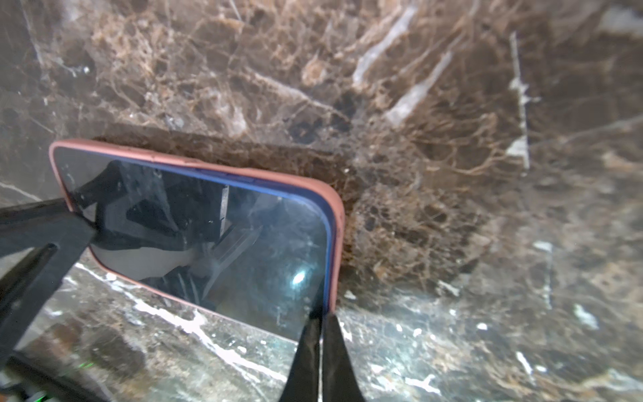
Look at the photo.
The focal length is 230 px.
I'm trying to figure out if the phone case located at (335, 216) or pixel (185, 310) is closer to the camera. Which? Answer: phone case located at (335, 216)
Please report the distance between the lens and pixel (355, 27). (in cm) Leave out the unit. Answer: 6.8
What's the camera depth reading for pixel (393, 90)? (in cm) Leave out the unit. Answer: 7.0
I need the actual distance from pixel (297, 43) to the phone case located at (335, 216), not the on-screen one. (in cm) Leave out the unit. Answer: 5.5
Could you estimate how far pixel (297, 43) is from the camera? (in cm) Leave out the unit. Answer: 7.4
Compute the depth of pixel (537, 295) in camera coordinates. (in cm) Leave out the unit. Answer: 7.8
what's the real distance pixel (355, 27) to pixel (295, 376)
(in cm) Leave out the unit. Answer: 9.7
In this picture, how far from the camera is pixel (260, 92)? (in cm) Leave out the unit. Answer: 8.3
